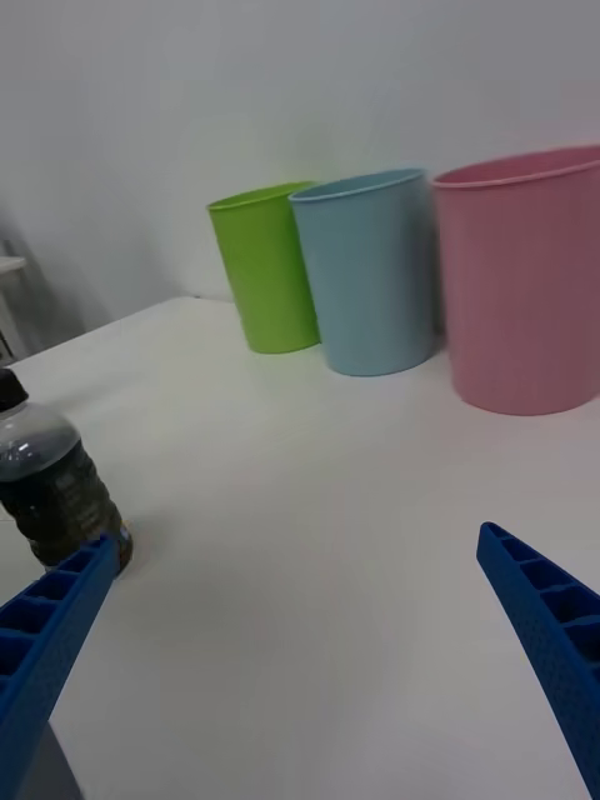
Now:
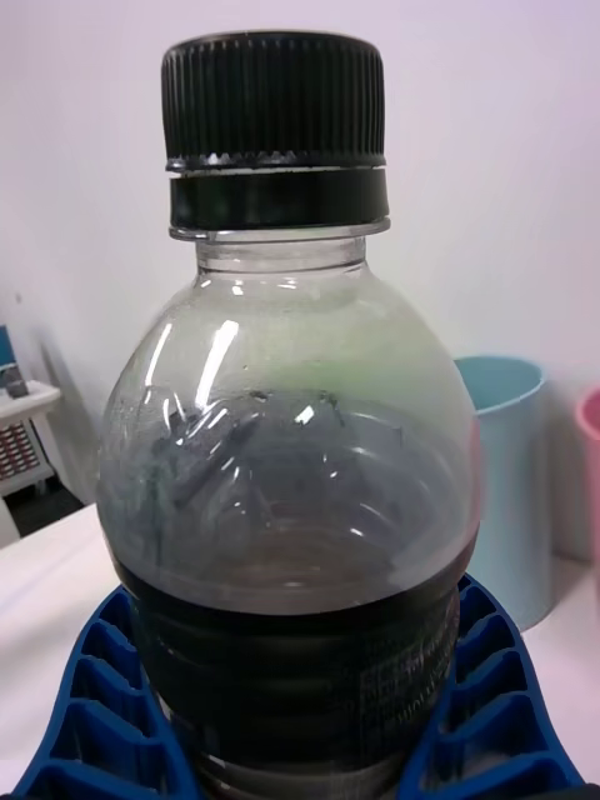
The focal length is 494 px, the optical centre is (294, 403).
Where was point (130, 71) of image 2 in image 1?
out of view
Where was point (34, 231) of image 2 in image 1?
out of view
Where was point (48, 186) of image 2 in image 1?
out of view
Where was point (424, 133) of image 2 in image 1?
out of view
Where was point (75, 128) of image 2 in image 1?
out of view
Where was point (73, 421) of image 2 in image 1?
[36, 302]
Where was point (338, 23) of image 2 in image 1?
out of view
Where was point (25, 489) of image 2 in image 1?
out of view
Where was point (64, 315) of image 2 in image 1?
[22, 184]
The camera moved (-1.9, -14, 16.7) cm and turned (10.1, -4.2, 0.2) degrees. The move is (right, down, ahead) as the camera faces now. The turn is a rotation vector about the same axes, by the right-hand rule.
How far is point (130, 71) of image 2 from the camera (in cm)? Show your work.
Same point in image 1: out of view, so can't triangulate
Depth by eye ≈ 80.0 cm
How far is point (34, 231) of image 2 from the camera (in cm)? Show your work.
Same point in image 1: out of view, so can't triangulate
Depth by eye ≈ 159.2 cm
